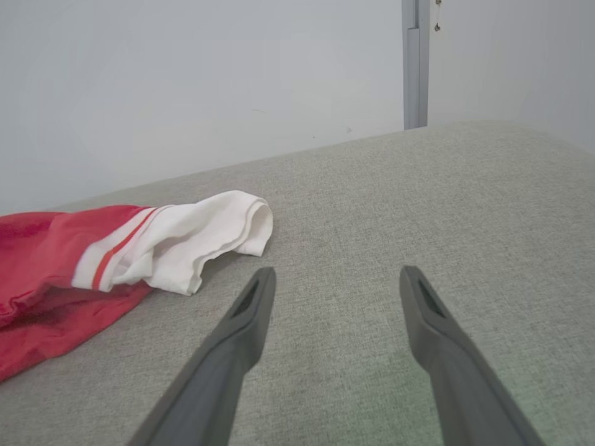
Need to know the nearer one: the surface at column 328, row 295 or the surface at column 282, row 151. Checking the surface at column 328, row 295 against the surface at column 282, row 151, the one with less depth is the surface at column 328, row 295.
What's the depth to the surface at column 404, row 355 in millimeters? The camera depth at the surface at column 404, row 355 is 150 mm.
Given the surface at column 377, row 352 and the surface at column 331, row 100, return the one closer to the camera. Looking at the surface at column 377, row 352 and the surface at column 331, row 100, the camera sits closer to the surface at column 377, row 352.
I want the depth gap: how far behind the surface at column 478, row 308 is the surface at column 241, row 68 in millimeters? With the surface at column 478, row 308 set to zero depth, the surface at column 241, row 68 sits at 326 mm.
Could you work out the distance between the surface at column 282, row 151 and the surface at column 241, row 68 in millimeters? The actual distance between the surface at column 282, row 151 and the surface at column 241, row 68 is close to 149 mm.
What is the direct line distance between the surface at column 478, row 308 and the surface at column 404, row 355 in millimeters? As the crow flies, the surface at column 478, row 308 to the surface at column 404, row 355 is 51 mm.
